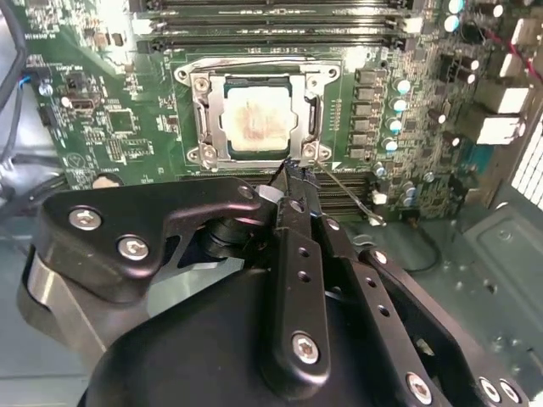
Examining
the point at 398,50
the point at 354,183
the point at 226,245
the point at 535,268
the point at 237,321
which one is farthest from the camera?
the point at 354,183

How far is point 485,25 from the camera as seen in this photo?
7.65 inches

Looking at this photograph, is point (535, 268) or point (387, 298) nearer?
point (387, 298)

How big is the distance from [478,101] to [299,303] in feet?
0.695

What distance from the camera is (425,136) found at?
236 millimetres

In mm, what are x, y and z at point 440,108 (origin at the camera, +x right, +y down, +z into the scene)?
(115, -63, 225)

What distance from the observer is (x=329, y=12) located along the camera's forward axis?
0.191 metres

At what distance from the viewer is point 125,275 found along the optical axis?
64mm

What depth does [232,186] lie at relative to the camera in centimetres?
11.0

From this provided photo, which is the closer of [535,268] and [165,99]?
[535,268]

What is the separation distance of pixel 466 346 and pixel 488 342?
125 millimetres

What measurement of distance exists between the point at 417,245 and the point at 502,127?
0.098 m

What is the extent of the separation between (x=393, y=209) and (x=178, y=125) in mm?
176

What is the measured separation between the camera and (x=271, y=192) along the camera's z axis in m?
0.132

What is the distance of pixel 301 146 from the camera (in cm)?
23.4

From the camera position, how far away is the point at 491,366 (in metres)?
0.085

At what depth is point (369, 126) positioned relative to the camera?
23.0cm

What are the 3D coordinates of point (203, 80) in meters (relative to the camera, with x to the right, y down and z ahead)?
(-0.041, -0.074, 0.204)

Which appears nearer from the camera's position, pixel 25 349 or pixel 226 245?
pixel 226 245

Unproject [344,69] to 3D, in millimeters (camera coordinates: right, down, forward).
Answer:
(47, -83, 210)

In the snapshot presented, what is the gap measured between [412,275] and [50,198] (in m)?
0.222

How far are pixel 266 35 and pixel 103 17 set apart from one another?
0.094 m

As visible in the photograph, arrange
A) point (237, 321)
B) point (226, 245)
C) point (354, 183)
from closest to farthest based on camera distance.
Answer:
point (237, 321) → point (226, 245) → point (354, 183)
